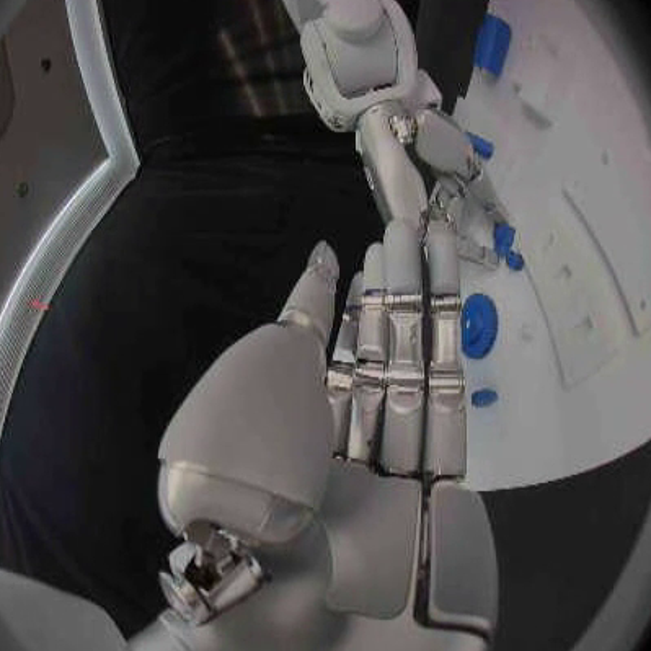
Prompt: Along the viewing direction, how far away is pixel x=139, y=129 in centimetres? Answer in JSON.
Response: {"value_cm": 106.1}

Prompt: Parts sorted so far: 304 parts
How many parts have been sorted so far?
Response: So far, 304 parts have been sorted.

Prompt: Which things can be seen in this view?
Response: There are two robot hands, a white table, several blue parts, a pale flat panel and a dark covering.

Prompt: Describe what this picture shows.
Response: A silver and grey robot hand reaches forward beside a white table with several blue parts on it, with a second robot hand and arm further back.

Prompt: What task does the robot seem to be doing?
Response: Handling small blue parts

